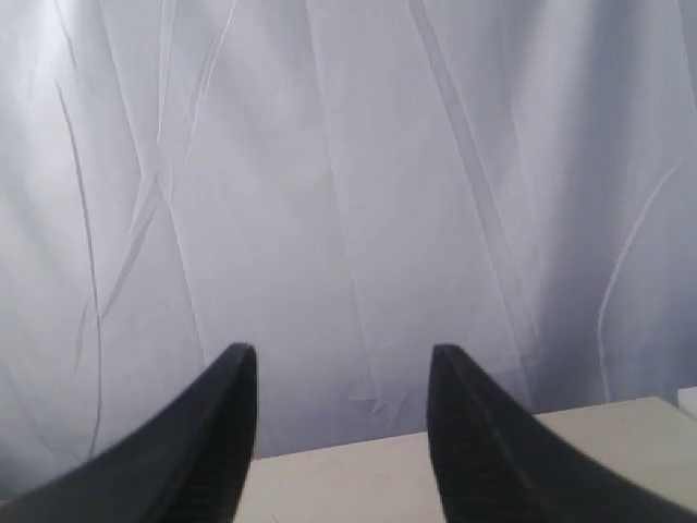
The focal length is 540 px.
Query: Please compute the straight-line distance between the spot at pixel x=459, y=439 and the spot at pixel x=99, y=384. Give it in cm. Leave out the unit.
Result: 87.3
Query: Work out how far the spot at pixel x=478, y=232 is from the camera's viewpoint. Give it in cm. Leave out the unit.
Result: 77.8
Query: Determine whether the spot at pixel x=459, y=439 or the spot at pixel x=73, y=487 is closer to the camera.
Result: spot at pixel x=73, y=487
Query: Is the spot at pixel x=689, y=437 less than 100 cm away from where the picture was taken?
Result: yes
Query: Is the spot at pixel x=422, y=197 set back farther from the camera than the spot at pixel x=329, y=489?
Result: yes
